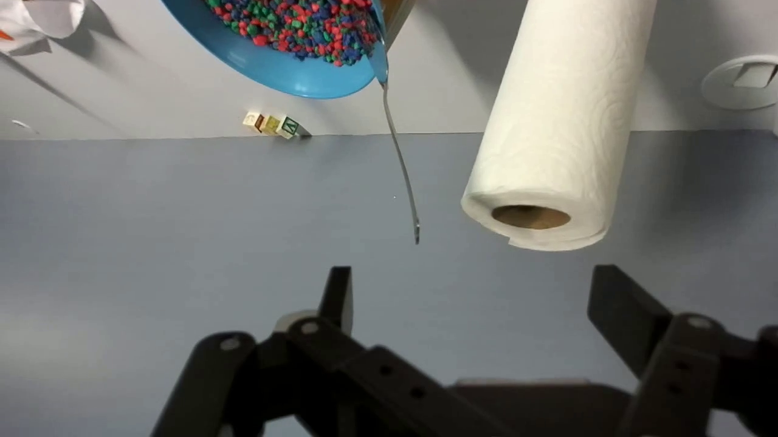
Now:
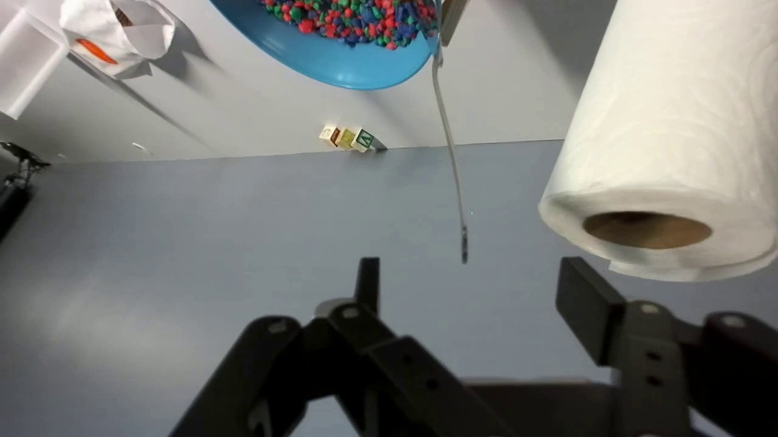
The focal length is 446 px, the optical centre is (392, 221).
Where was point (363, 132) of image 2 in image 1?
[288, 119]
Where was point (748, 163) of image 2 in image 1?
[589, 175]
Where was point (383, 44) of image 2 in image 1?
[330, 61]
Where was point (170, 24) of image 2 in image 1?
[79, 3]
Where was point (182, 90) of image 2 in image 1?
[85, 69]
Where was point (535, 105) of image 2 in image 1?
[448, 103]
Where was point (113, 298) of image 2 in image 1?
[3, 294]
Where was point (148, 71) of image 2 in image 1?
[47, 48]
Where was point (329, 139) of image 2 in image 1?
[253, 125]
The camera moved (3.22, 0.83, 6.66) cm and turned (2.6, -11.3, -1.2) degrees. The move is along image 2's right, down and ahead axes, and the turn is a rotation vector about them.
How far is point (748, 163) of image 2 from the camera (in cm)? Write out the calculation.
In image 1: (589, 175)
Lens distortion: small
Corrected for the turn = (589, 175) rotated by (-2.6, 11.3, 1.2) degrees = (706, 197)
Disparity in x = 706 - 748 = -42 px
Pixels from centre = 706 - 392 = 314 px
Depth = (focal length · move right - pixels from centre · move ahead) / disparity = (446 · 3.22 - 314 · 6.66) / (-42) = (1436.12 - 2091.24) / (-42) = -655.12 / (-42) = 15.6 cm
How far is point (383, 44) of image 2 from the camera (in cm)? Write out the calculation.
In image 1: (330, 61)
Lens distortion: small
Corrected for the turn = (330, 61) rotated by (-2.6, 11.3, 1.2) degrees = (422, 84)
Disparity in y = 84 - 44 = 40 px
Pixels from centre = 84 - 221 = -137 px
Depth = (focal length · move down - pixels from centre · move ahead) / disparity = (446 · 0.83 - (-137) · 6.66) / 40 = (370.18 - (-912.42)) / 40 = 1282.6 / 40 = 32.1 cm
